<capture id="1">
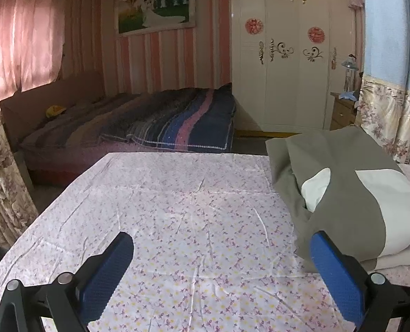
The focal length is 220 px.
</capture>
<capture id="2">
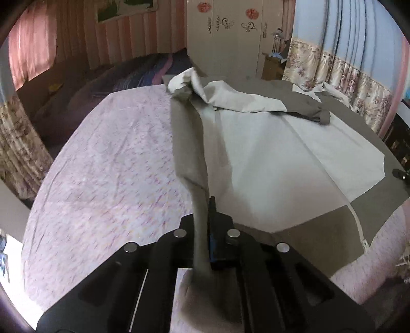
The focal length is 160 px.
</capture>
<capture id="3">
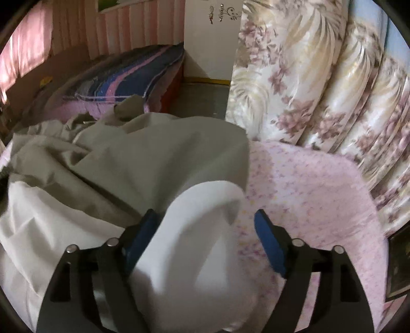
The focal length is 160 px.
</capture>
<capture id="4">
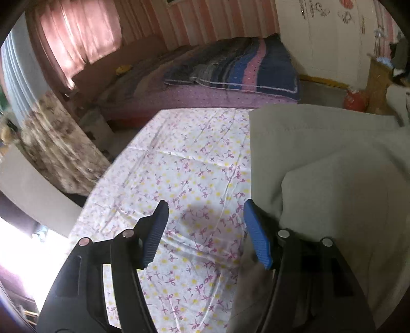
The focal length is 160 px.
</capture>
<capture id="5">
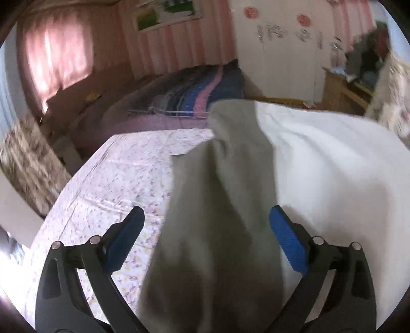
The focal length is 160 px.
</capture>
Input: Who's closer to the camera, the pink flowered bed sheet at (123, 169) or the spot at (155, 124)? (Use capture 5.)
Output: pink flowered bed sheet at (123, 169)
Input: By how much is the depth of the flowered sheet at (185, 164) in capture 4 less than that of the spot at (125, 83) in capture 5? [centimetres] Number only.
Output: 242.1
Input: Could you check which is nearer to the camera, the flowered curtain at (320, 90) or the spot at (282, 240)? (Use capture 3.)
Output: spot at (282, 240)
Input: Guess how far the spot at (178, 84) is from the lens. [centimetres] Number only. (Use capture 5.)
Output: 147.6
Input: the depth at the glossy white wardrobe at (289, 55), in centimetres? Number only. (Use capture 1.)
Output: 220.5
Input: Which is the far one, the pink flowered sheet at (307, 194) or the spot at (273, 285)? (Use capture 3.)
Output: pink flowered sheet at (307, 194)
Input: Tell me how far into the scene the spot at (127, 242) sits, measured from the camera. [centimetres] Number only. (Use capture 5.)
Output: 7.6
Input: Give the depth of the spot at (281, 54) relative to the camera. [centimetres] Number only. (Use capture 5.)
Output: 163.7
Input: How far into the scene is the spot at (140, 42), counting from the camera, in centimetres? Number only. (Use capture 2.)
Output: 222.3
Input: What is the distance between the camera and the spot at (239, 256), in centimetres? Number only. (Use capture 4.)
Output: 10.3
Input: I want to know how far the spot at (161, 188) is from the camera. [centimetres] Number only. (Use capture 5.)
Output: 19.3
